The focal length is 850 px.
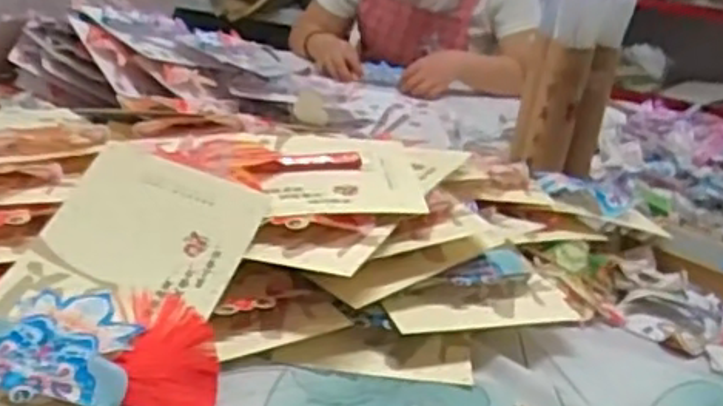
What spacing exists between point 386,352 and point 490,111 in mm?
998

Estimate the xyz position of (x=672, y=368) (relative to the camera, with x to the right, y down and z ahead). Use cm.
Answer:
(29.4, 15.6, 80.9)

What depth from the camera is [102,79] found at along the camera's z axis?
117.0 cm

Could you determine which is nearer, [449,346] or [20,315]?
[20,315]

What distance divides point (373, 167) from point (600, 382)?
1.009 ft

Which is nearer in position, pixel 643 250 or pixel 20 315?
pixel 20 315

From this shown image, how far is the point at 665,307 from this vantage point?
3.046 feet

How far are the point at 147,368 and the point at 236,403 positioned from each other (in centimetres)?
7.4

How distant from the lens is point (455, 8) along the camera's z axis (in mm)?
1993

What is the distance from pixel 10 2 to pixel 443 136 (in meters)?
0.844

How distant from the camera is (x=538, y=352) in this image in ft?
2.594

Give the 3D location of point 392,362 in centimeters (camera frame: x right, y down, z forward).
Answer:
(2.7, 14.0, 74.8)

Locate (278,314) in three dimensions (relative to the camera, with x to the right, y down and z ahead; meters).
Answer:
(-0.076, 0.102, 0.778)

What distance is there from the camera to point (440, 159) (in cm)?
95.7

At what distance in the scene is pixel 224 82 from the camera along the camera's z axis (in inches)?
50.77

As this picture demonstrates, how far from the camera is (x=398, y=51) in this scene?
1.969 meters

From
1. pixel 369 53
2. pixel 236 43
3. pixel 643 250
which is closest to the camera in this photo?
pixel 643 250

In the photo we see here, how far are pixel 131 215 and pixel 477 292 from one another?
1.090 feet

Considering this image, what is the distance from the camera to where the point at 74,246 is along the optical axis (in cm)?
74.6

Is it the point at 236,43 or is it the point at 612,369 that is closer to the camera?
the point at 612,369

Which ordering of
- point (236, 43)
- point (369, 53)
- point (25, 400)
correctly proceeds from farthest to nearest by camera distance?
point (369, 53) → point (236, 43) → point (25, 400)

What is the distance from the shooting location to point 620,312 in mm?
913

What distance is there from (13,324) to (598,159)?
3.369ft
